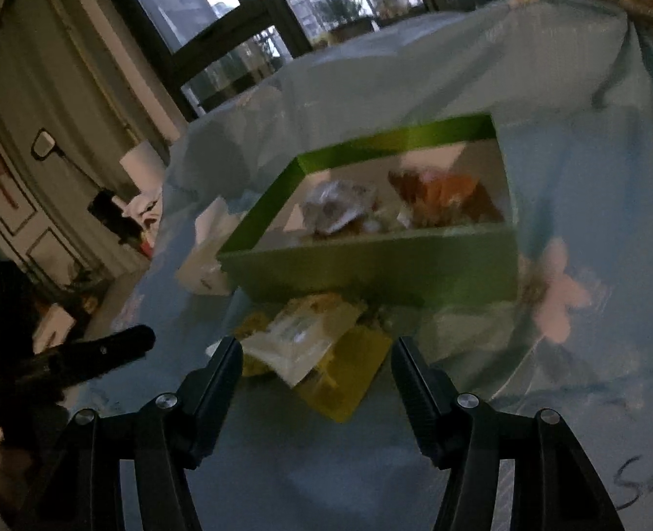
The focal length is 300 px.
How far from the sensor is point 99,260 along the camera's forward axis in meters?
1.88

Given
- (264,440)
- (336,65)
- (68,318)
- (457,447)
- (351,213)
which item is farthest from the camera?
(68,318)

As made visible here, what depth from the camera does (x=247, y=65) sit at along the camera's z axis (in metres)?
1.08

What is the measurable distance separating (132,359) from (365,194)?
23.2 centimetres

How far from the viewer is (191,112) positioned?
1225 millimetres

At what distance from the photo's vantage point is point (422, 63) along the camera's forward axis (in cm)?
39.9

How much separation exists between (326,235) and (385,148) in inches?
6.29

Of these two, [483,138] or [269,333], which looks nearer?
[269,333]

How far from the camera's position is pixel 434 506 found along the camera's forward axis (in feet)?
0.37

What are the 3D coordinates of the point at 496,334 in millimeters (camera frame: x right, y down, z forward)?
(113, 46, 172)

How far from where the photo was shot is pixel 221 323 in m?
0.32

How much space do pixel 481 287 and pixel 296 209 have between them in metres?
0.18

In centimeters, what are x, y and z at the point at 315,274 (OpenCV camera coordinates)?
(-0.9, 0.8, 24.2)

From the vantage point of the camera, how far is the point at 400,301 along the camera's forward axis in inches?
8.94

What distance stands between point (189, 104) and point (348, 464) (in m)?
1.54

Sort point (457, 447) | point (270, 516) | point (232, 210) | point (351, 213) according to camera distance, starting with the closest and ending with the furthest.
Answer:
point (457, 447)
point (270, 516)
point (351, 213)
point (232, 210)

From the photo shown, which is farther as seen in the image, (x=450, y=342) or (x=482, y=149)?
(x=482, y=149)

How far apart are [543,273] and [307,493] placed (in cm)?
22.0

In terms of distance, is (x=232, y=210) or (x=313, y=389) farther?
(x=232, y=210)

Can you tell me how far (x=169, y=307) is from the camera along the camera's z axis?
1.333 feet

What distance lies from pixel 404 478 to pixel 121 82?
1.61 metres

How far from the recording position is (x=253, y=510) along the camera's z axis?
0.484 feet

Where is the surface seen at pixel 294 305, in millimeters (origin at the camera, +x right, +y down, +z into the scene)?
(-26, 33, 244)
